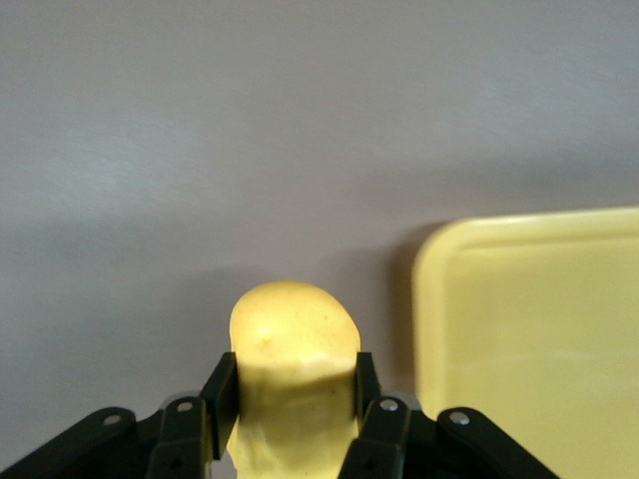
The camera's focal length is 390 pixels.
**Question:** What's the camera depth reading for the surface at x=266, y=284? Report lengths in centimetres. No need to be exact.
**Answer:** 17 cm

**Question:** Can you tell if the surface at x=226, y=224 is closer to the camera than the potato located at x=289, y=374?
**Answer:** No

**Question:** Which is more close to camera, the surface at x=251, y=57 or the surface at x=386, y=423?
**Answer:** The surface at x=386, y=423

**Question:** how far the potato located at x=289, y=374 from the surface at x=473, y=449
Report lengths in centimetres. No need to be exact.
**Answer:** 7 cm

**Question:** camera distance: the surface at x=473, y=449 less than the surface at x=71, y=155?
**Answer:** Yes

